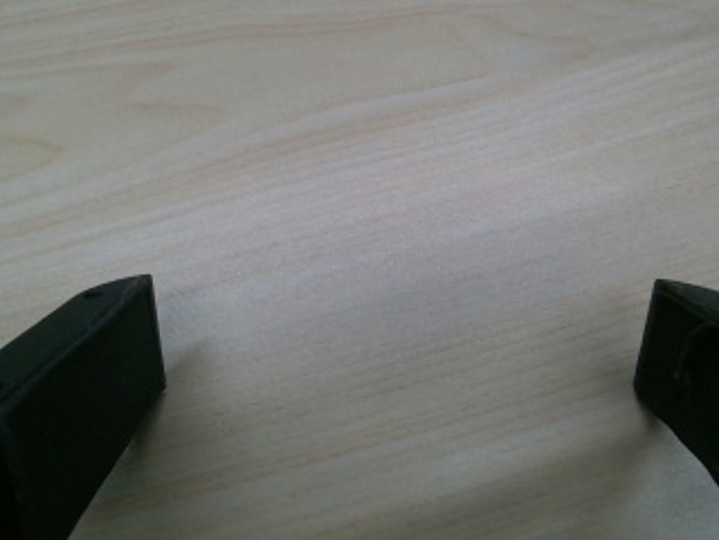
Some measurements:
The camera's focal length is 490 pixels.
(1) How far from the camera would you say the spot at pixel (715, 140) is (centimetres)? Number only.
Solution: 12.6
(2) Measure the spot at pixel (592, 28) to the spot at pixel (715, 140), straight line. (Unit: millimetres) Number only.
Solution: 49
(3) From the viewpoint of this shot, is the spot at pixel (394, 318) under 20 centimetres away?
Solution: Yep
